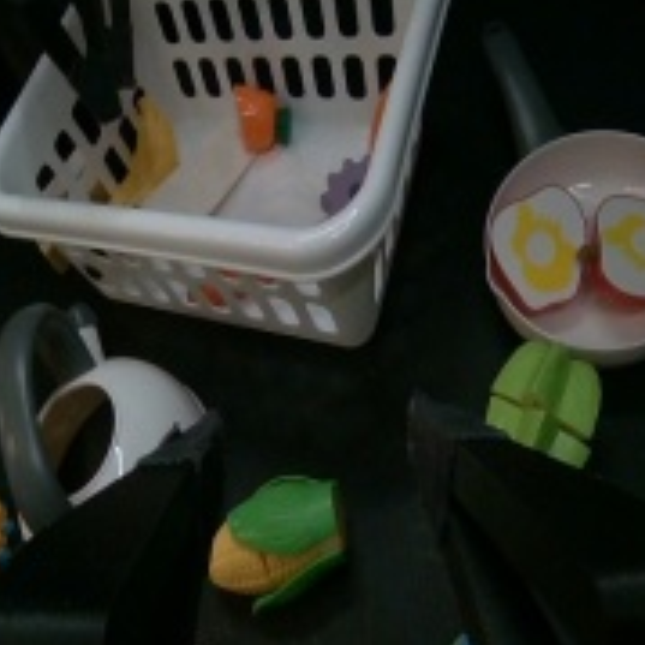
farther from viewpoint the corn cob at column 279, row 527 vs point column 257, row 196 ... point column 257, row 196
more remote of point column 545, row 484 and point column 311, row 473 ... point column 311, row 473
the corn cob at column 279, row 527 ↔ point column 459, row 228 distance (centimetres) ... 18.8
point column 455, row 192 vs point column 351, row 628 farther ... point column 455, row 192
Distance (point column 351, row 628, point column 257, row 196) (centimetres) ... 24.0
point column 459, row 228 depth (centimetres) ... 37.0
